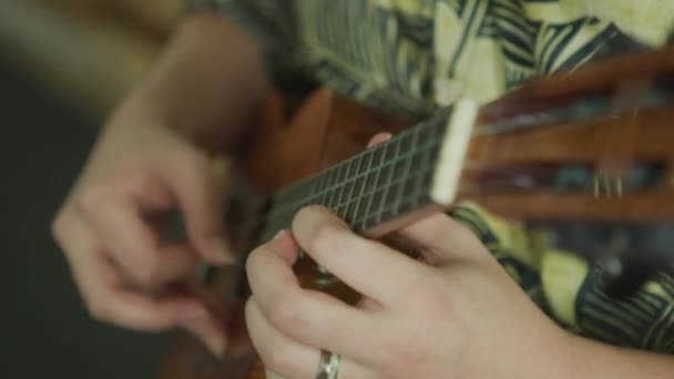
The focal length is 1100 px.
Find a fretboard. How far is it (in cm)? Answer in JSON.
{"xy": [383, 176], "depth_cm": 45.0}
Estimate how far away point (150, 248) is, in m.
0.62
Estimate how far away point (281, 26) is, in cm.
66.5
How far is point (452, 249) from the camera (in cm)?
45.2
